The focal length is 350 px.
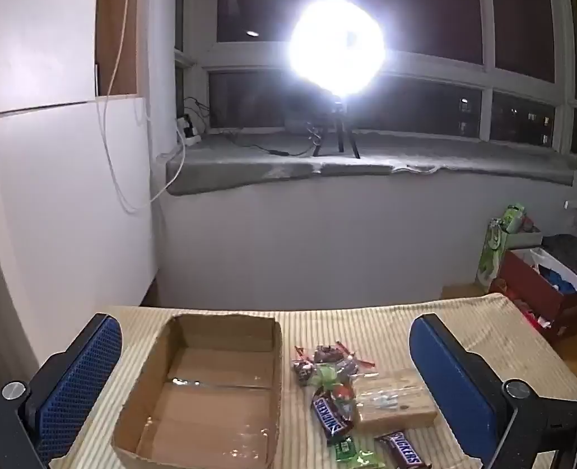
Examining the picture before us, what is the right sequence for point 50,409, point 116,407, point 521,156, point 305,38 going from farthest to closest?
point 521,156
point 305,38
point 116,407
point 50,409

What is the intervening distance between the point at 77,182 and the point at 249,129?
1.14 m

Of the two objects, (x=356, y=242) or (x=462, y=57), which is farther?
(x=462, y=57)

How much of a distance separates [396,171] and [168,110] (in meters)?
0.72

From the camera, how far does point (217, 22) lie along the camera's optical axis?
134.2 centimetres

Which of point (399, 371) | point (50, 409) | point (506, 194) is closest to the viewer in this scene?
point (50, 409)

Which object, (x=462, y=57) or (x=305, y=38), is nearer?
(x=305, y=38)

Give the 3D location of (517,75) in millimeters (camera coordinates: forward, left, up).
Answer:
(1512, -1340, 880)

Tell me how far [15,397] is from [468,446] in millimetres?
114

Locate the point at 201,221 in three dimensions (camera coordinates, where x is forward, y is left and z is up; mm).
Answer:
(958, 245, 37)

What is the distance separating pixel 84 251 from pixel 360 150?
0.89 meters

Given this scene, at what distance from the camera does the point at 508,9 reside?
136.0 cm

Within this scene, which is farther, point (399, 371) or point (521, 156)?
point (521, 156)

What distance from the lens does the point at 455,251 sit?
107.3cm

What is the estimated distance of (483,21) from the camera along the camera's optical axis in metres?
1.40

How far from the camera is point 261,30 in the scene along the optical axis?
1392 mm

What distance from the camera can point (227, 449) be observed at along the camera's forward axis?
336 millimetres

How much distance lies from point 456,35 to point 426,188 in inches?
44.60

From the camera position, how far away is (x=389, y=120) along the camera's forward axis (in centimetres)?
161.1

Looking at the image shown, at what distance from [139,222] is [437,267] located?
93.3cm

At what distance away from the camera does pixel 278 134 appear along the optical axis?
1404 millimetres

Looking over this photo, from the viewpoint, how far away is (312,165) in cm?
92.1

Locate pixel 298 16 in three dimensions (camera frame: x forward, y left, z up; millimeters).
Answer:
(1379, -61, 1009)
